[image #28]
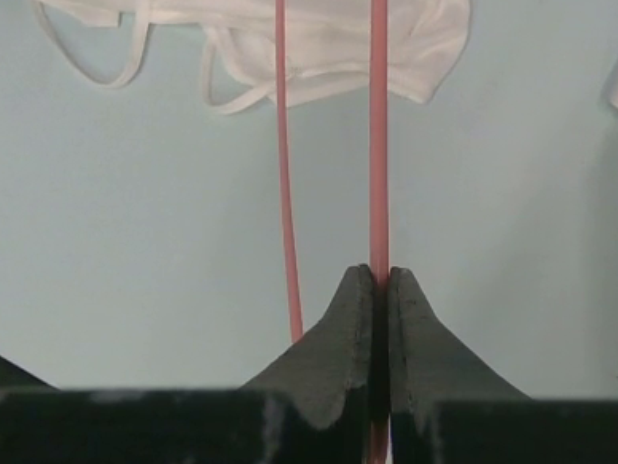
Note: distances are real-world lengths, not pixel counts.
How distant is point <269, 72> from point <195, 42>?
Somewhere around 6.0 cm.

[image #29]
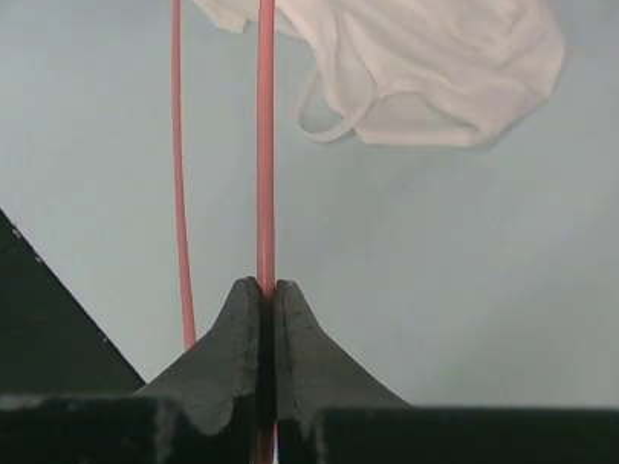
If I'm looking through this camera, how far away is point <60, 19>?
It's roughly 46.2 cm from the lens.

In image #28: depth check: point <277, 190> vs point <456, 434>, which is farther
I'd go with point <277, 190>.

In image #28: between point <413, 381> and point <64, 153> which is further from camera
Point <64, 153> is the more distant one.

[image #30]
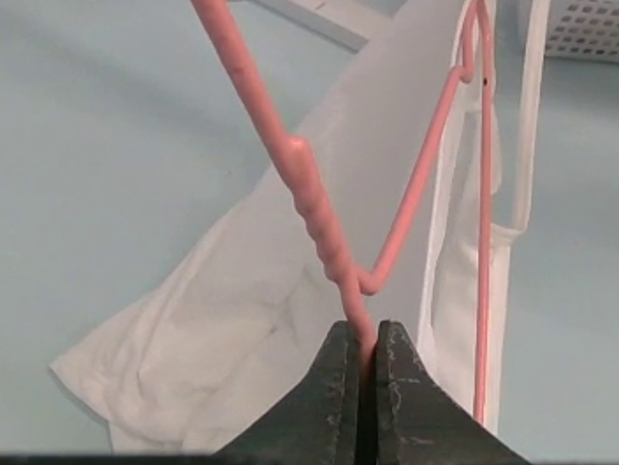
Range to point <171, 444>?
Somewhere near 40.3 cm.

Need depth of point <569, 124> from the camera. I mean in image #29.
The depth is 40.6 cm.

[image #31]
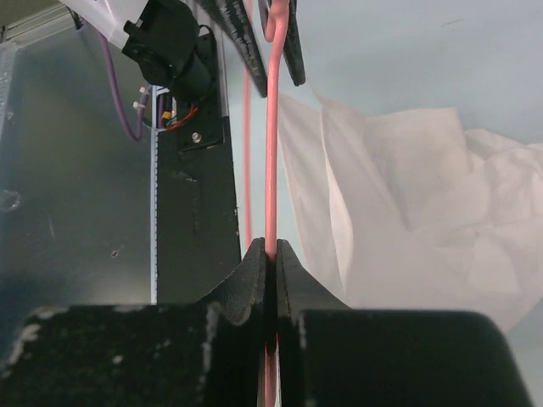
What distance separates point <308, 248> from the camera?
The camera is 39.0 cm from point <308, 248>.

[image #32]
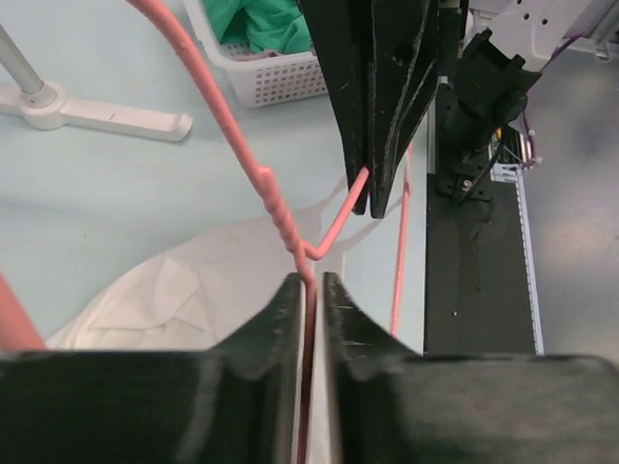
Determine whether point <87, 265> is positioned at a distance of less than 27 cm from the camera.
no

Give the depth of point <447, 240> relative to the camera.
Maybe 48.2 cm.

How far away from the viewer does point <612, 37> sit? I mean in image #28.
37.1 cm or so.

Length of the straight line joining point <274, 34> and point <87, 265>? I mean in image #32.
roughly 37.8 cm

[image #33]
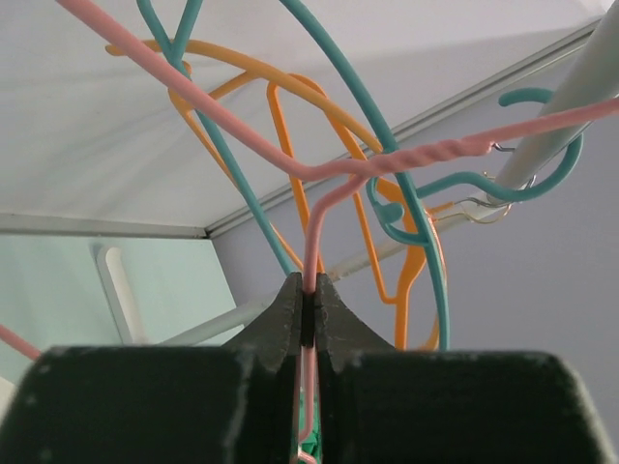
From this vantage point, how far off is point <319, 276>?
I'd say 13.3 cm.

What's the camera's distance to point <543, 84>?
About 75.5 cm from the camera.

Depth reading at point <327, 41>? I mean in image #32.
Maybe 16.6 cm.

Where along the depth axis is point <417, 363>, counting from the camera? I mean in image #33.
It's about 3.3 cm away.

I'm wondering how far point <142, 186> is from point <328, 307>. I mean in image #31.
Close to 46.1 cm.

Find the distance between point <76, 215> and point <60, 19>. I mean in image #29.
Best guess: 16.7 cm.

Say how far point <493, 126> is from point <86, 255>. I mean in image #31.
Close to 55.5 cm.

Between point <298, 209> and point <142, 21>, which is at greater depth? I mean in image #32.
My answer is point <142, 21>.

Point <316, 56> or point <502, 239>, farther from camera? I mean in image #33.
That's point <502, 239>.

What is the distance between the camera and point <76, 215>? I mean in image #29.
I'd estimate 42.2 cm.

